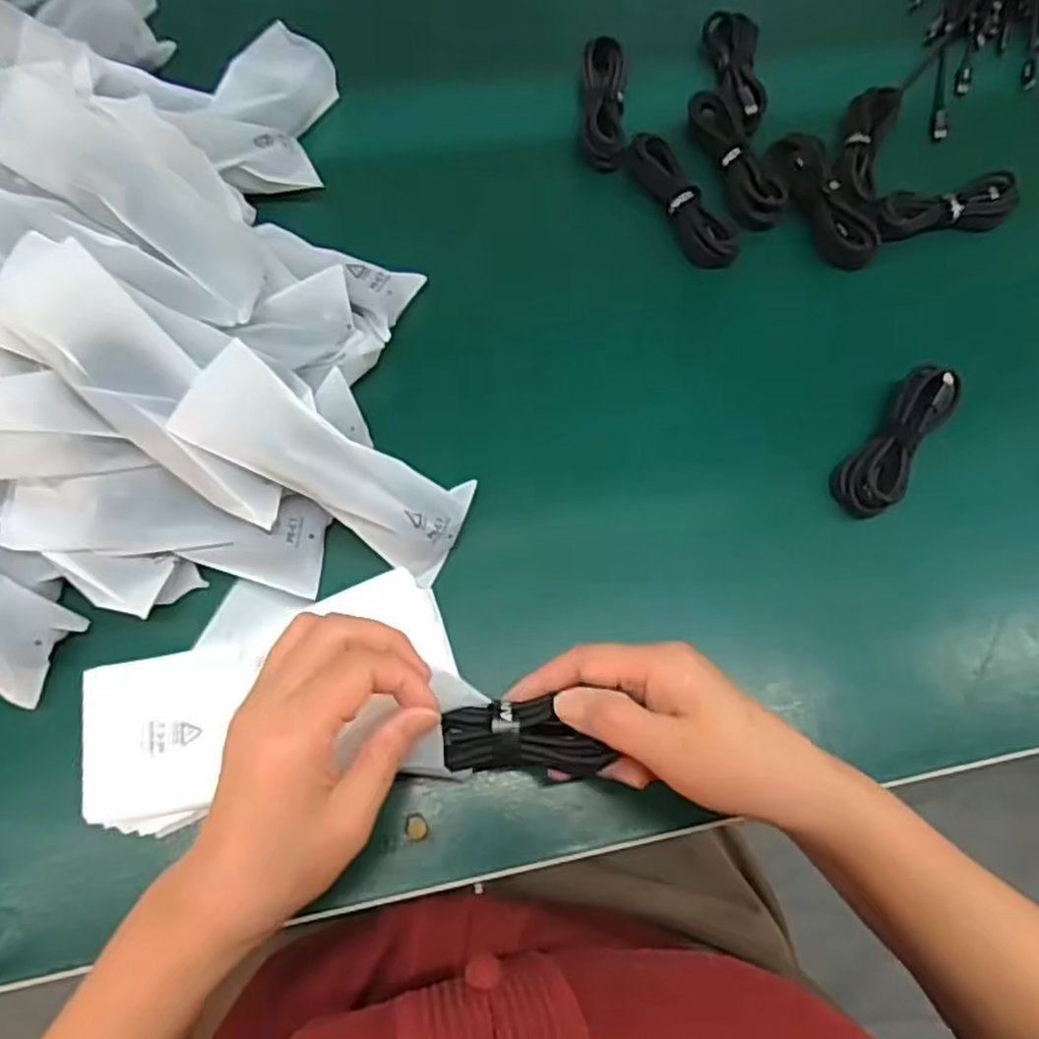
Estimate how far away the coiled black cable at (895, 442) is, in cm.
43.4
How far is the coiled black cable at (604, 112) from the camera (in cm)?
51.7
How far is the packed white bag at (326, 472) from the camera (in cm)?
37.7
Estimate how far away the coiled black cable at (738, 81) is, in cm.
53.6
